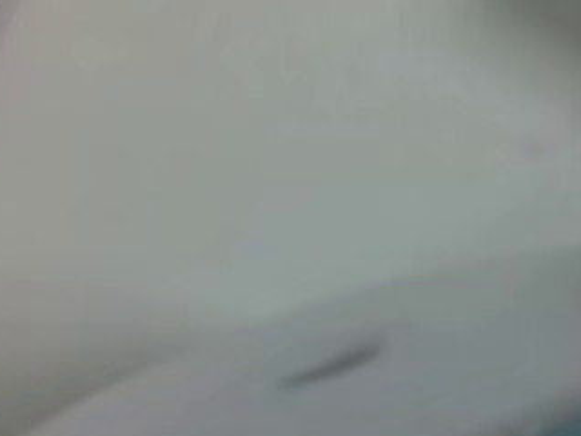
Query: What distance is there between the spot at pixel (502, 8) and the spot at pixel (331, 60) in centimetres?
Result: Roughly 3.3 cm in a straight line.
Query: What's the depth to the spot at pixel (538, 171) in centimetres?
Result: About 19.7 cm from the camera.
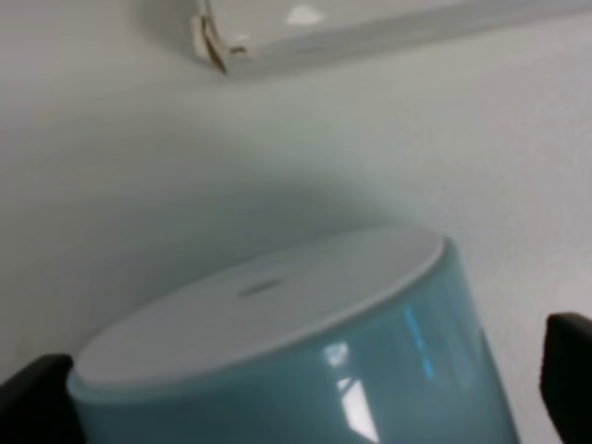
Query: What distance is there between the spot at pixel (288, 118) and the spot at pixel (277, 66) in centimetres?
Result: Roughly 1.3 cm in a straight line.
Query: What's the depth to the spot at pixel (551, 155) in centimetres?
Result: About 14.7 cm from the camera.
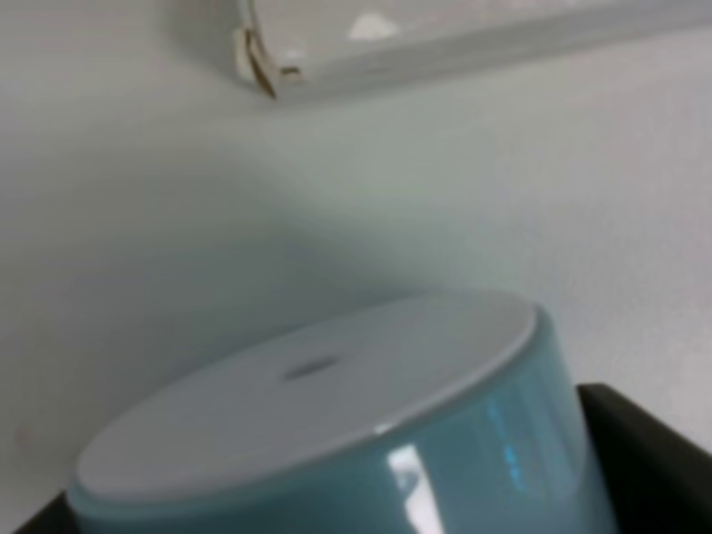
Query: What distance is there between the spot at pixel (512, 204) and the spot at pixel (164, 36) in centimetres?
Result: Roughly 7.9 cm in a straight line.
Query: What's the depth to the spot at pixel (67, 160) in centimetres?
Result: About 13.8 cm from the camera.
